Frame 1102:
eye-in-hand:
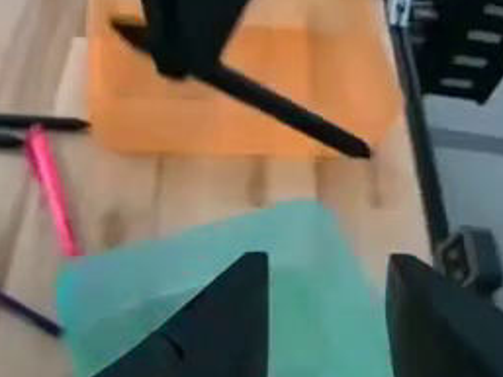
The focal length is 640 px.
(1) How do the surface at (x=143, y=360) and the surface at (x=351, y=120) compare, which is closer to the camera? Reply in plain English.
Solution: In the depth comparison of the surface at (x=143, y=360) and the surface at (x=351, y=120), the closer one is the surface at (x=143, y=360).
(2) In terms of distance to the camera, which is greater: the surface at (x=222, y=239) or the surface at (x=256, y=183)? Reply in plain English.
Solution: Looking at the surface at (x=222, y=239) and the surface at (x=256, y=183), the one further back is the surface at (x=256, y=183).
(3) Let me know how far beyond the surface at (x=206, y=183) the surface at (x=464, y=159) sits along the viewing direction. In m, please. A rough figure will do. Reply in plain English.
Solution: Behind the surface at (x=206, y=183), at a greater camera distance, sits the surface at (x=464, y=159), by 1.36 m.
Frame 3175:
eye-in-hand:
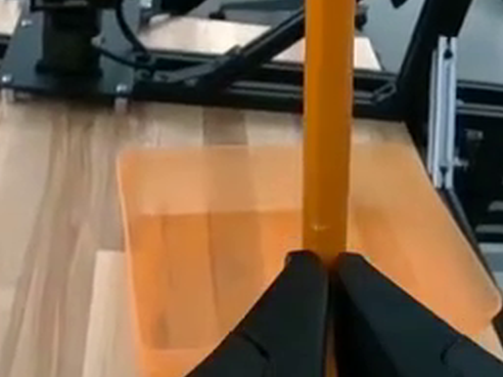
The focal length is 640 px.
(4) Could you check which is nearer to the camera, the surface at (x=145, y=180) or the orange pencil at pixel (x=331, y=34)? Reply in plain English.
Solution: Out of the surface at (x=145, y=180) and the orange pencil at pixel (x=331, y=34), closest to the camera is the orange pencil at pixel (x=331, y=34).
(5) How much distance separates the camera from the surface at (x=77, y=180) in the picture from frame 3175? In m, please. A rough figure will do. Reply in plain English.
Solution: Seen from the camera, the surface at (x=77, y=180) in the picture from frame 3175 lies at a depth of 0.56 m.
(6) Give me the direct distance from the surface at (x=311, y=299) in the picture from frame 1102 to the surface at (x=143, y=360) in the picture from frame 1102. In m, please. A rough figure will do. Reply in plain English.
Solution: The direct distance between the surface at (x=311, y=299) in the picture from frame 1102 and the surface at (x=143, y=360) in the picture from frame 1102 works out to 0.41 m.
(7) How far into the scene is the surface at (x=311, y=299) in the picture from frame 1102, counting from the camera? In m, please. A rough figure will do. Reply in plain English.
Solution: From where the picture was taken, the surface at (x=311, y=299) in the picture from frame 1102 is about 0.47 m away.
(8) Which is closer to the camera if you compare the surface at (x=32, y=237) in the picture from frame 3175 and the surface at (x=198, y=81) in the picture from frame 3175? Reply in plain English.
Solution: For the surface at (x=32, y=237) in the picture from frame 3175 versus the surface at (x=198, y=81) in the picture from frame 3175, closer to the camera is the surface at (x=32, y=237) in the picture from frame 3175.
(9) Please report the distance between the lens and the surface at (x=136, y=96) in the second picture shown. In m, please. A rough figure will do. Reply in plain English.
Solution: The surface at (x=136, y=96) in the second picture shown has a depth from the camera of 0.65 m.
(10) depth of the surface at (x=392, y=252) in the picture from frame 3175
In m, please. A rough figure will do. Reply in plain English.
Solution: The depth of the surface at (x=392, y=252) in the picture from frame 3175 is 0.55 m.
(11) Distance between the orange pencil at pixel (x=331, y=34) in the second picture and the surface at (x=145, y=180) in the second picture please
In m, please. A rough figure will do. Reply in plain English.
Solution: The distance of the orange pencil at pixel (x=331, y=34) in the second picture from the surface at (x=145, y=180) in the second picture is about 0.43 m.
